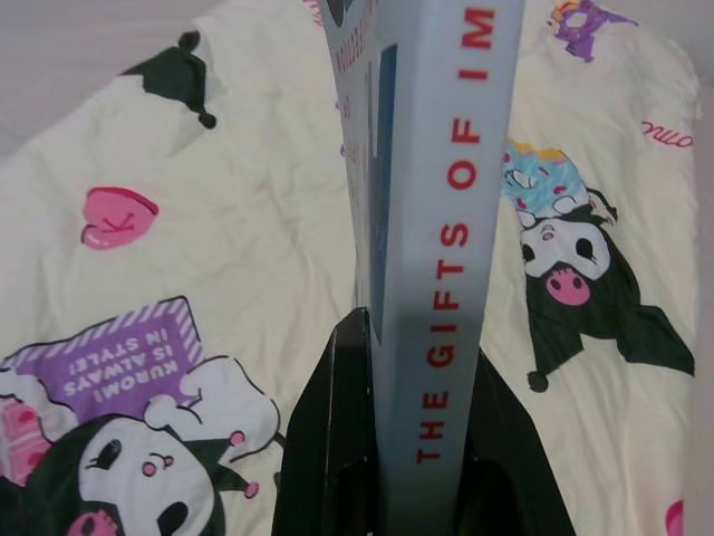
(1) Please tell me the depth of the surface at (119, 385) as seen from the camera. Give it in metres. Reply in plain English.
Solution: Depth: 0.325 meters.
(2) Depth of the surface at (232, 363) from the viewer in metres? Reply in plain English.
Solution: Depth: 0.346 meters.
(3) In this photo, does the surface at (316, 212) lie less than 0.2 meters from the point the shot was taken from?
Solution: No
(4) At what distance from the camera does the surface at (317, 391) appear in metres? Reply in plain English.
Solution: The depth is 0.074 meters.
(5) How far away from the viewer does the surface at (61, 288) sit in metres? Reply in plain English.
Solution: 0.353 meters from the camera.
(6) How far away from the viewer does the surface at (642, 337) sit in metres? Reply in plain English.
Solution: I'd say 0.392 meters.
